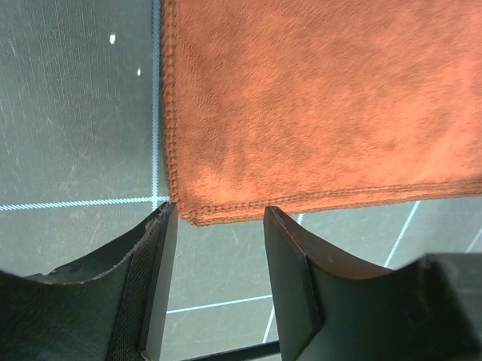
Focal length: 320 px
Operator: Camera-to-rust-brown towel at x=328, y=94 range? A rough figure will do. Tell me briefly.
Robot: Approximately 7 in.
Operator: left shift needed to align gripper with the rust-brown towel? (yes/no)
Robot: No.
